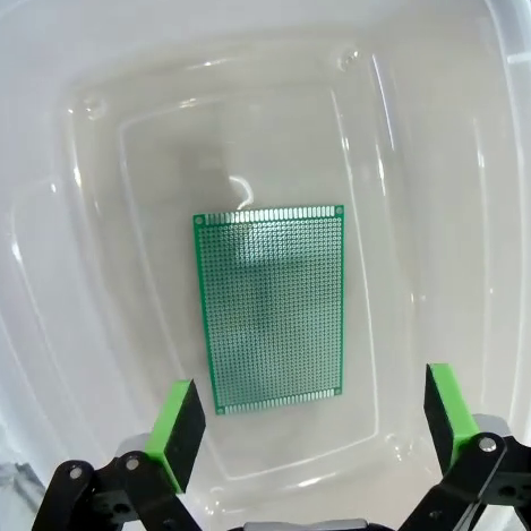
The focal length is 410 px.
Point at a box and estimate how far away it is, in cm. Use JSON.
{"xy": [525, 215], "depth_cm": 15.3}
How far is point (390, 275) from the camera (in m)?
0.245
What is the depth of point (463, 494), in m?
0.079
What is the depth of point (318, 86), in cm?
20.5
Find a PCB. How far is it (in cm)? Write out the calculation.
Location: (268, 307)
Endpoints: (201, 315), (343, 302)
Size in pixels = sqrt((343 - 201)^2 + (315 - 302)^2) = 143 px
Real size: about 8.3 cm
Distance from the camera = focal length * real size / size in pixels = 410 * 8.3 / 143 = 23.8 cm
